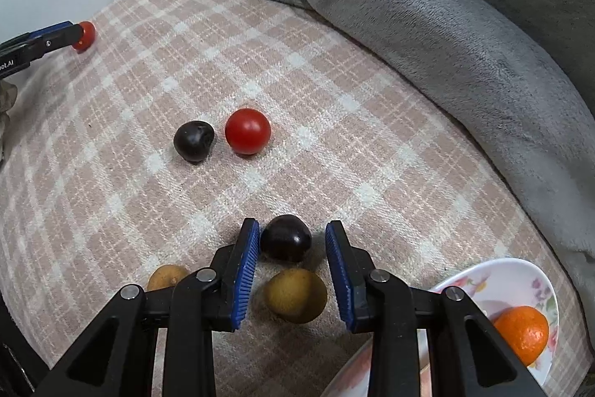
### For a 60 mm opening, is the small red tomato narrow enough?
A. Yes
B. No
A. Yes

### What distance separates the brown round fruit located at [296, 296] from the camera?
A. 160 mm
B. 256 mm
C. 99 mm
D. 411 mm
C. 99 mm

### For my lab report, what is the width of the dark plum-like fruit located at [286, 243]?
24 mm.

